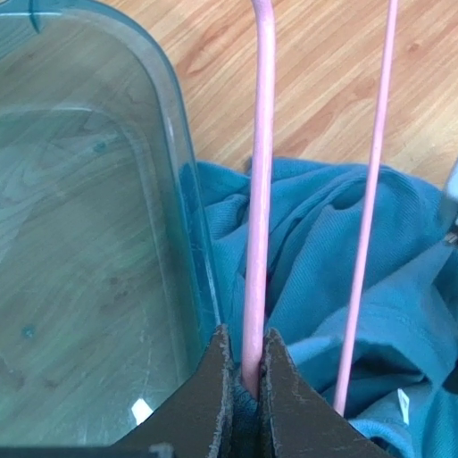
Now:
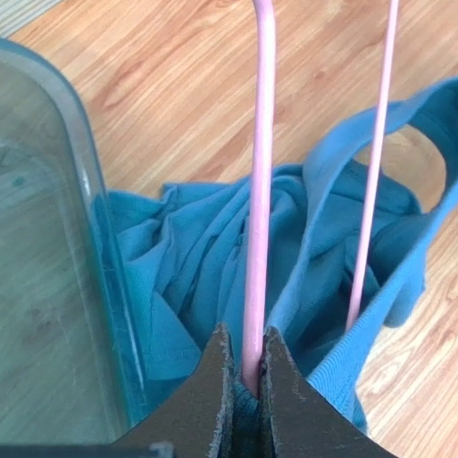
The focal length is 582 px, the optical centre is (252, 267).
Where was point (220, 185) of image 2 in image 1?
[306, 163]
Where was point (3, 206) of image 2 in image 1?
[84, 172]
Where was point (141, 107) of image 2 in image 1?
[226, 75]
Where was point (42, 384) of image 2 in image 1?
[118, 353]
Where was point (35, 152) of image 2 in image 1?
[117, 117]
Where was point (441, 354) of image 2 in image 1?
out of view
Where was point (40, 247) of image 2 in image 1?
[120, 216]
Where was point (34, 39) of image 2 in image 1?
out of view
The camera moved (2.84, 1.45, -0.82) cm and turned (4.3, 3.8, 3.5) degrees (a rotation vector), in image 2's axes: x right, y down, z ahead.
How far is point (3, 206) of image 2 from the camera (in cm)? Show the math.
Same point in image 1: (84, 172)
Lens distortion: small
Without the rotation = (84, 172) rotated by (-4.3, -3.8, -3.5) degrees = (39, 227)
Parallax in x = 39 - 3 = 36 px
Pixels from centre = 39 - 252 = -213 px
Depth = (focal length × move right - pixels from centre × move ahead) / parallax = (582 × 2.84 - (-213) × (-0.82)) / 36 = (1652.88 - 174.66) / 36 = 1478.22 / 36 = 41.1 cm
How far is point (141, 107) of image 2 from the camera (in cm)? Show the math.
Same point in image 1: (226, 75)
Lens distortion: small
Without the rotation = (226, 75) rotated by (-4.3, -3.8, -3.5) degrees = (178, 124)
Parallax in x = 178 - 141 = 37 px
Pixels from centre = 178 - 252 = -74 px
Depth = (focal length × move right - pixels from centre × move ahead) / parallax = (582 × 2.84 - (-74) × (-0.82)) / 37 = (1652.88 - 60.68) / 37 = 1592.2 / 37 = 43.0 cm
